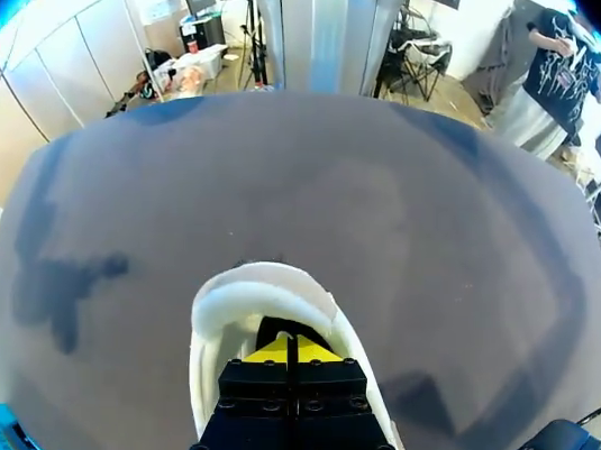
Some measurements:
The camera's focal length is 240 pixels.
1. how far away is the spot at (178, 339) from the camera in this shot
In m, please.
0.16 m
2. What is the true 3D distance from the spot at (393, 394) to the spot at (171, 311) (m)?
0.20 m
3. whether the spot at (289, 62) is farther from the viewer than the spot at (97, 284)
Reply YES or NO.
YES
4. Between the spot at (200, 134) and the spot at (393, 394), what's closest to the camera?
The spot at (393, 394)
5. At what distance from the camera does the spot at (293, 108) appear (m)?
0.30 m
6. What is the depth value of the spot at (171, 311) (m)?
0.17 m
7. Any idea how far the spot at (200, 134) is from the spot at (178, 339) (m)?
0.24 m
